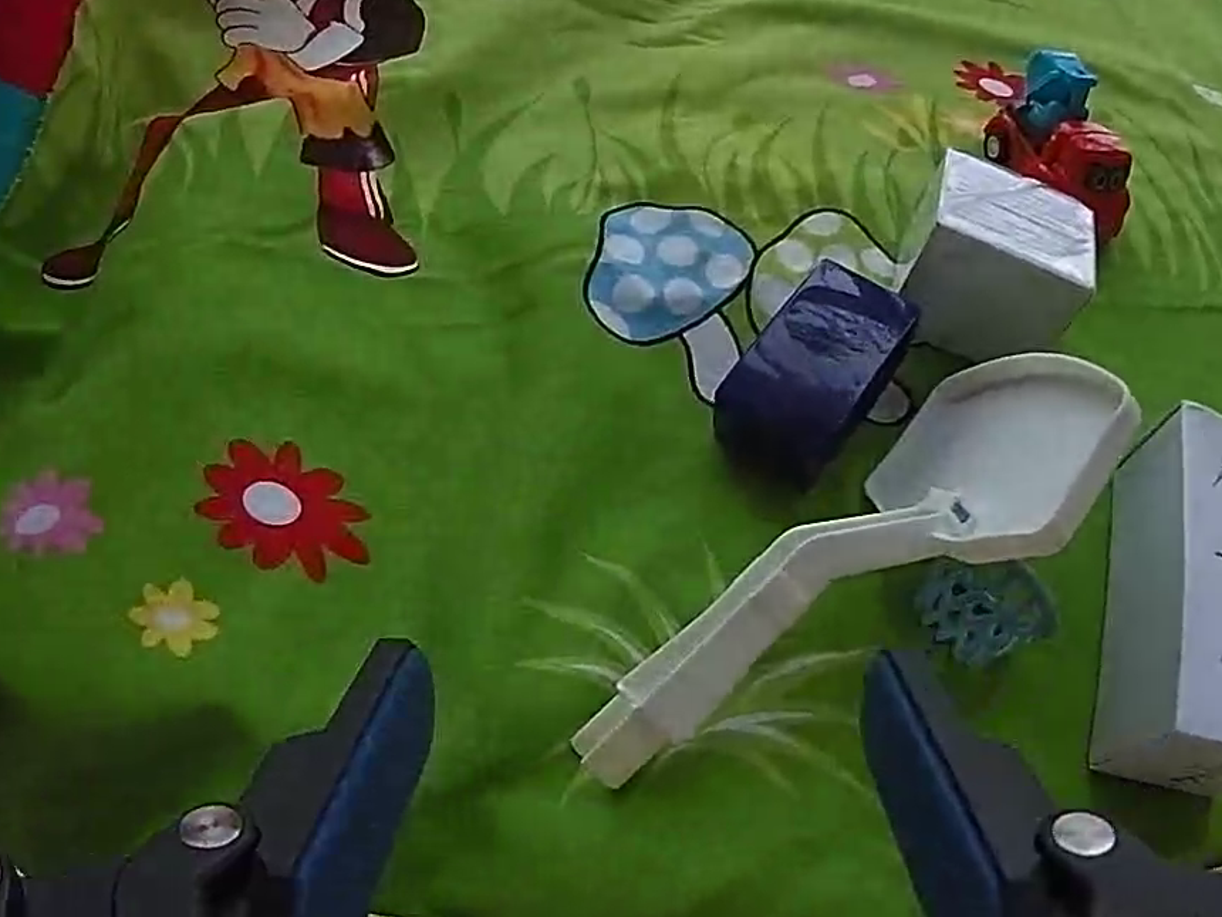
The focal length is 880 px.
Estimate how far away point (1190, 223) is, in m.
0.27
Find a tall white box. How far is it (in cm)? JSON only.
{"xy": [1214, 594], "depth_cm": 15.6}
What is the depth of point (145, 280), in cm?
17.7
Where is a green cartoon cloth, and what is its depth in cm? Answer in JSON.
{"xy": [515, 326], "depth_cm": 20.8}
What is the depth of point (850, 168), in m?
0.26
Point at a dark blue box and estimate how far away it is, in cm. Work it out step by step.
Location: (813, 367)
Edges: (744, 465), (877, 284)
Apparent span = sqrt((877 - 744)^2 + (465 - 284)^2) = 225 px
Physical span: about 5.3 cm
Depth = focal length * physical span / apparent span = 880 * 5.3 / 225 = 20.7 cm
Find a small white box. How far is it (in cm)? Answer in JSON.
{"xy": [1005, 267], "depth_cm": 19.5}
